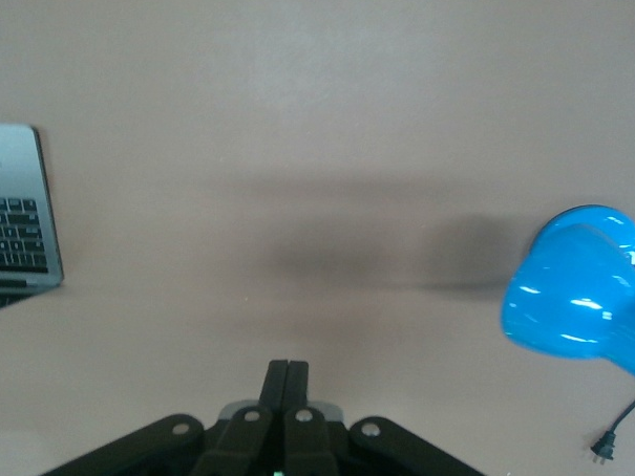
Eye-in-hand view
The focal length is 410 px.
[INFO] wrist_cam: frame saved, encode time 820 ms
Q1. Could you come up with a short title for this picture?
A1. Robot gripper over a tabletop

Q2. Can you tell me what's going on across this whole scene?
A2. A black gripper reaches in from the bottom over a plain, pale surface that is mostly empty. Part of a grey laptop shows on the left, and a shiny blue lamp sits on the right with a black power plug below it. Soft shadows fall across the middle.

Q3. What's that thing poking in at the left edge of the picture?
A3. It's part of a laptop, with some of its dark keyboard showing.

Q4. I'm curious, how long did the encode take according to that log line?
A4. The log line gives an encode time of 820 ms.

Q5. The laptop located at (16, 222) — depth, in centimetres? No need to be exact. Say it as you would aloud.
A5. fifty-two centimetres

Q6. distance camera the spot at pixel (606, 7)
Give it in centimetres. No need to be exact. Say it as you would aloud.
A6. forty-four centimetres

